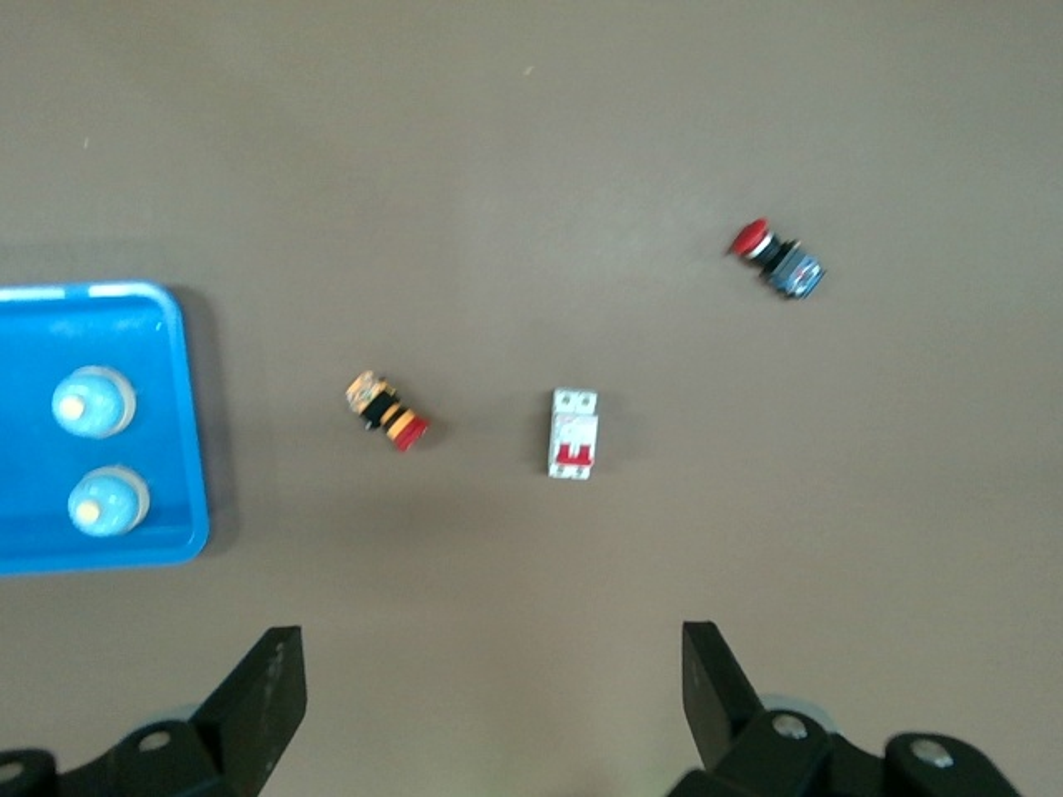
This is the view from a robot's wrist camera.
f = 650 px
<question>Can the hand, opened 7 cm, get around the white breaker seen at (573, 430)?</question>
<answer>yes</answer>
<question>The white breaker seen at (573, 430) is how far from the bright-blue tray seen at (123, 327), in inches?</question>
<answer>about 17.0 in</answer>
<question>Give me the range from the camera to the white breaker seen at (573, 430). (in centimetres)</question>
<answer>about 55.6 cm</answer>
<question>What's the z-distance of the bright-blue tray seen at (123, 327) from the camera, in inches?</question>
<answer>about 23.5 in</answer>
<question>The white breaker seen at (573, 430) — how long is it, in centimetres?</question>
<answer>about 8.0 cm</answer>
